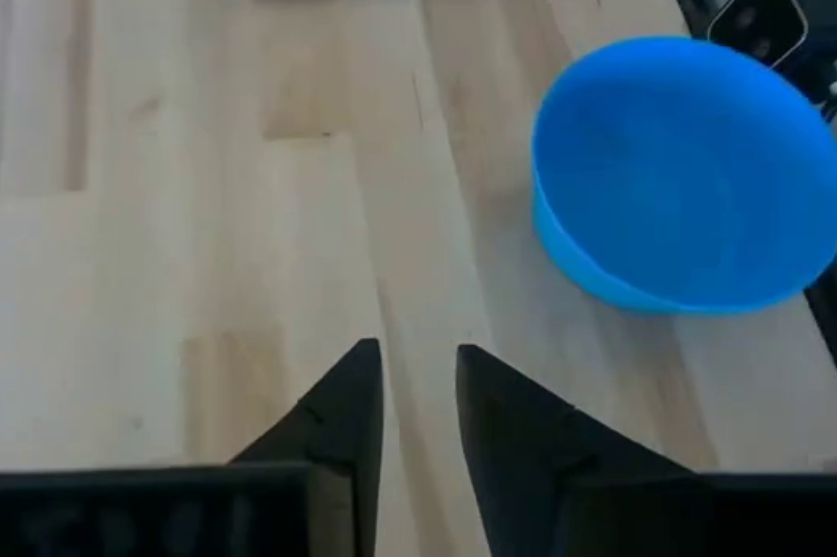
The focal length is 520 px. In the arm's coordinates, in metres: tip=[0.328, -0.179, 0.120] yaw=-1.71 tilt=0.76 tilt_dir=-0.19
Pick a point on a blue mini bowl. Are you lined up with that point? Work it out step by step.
Blue mini bowl: at (690, 181)
Going straight down, the gripper lands at: (392, 429)
Error right in the image ~ 0.144 m
Error up in the image ~ 0.112 m
Image right, in the arm's axes = (cos(yaw), sin(yaw)) = (cos(-1.71), sin(-1.71)) = (-0.139, -0.990)
Image up, in the arm's axes = (-sin(yaw), cos(yaw)) = (0.990, -0.139)
Move = error right * image right + error up * image up = 0.144 * (-0.139, -0.990) + 0.112 * (0.990, -0.139) = (0.091, -0.158) m
New position = tip + move = (0.328, -0.179) + (0.091, -0.158) = (0.419, -0.337) m
Distance to move = sqrt(0.091**2 + (-0.158)**2) = 0.182 m
Lined up (within 0.02 m)? 0.182 >= 0.02, so no
